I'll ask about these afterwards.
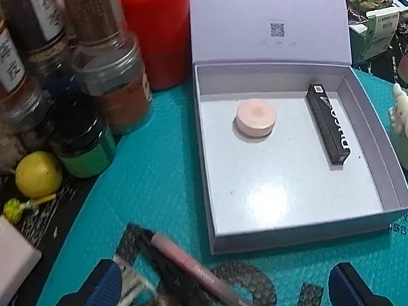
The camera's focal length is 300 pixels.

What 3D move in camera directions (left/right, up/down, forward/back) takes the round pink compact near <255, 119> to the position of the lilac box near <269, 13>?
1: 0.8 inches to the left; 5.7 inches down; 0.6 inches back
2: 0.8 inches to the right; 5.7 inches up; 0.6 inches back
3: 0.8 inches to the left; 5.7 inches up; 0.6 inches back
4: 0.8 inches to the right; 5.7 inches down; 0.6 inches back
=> 2
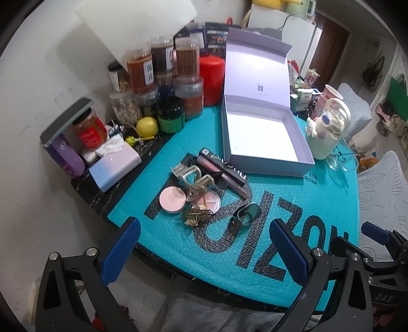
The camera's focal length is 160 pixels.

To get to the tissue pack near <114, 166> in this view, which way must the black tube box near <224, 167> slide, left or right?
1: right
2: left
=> 2
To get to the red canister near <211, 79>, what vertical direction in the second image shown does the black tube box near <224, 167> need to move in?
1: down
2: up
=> 2
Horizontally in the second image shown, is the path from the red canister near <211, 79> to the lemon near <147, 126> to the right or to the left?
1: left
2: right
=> 1
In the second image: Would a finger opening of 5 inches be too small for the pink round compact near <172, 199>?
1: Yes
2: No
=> 2
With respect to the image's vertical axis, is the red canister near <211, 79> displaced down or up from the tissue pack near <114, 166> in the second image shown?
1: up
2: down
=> 1
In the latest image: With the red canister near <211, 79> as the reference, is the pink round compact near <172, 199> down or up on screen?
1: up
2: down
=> 2
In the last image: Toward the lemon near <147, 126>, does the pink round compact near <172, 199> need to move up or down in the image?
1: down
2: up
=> 2
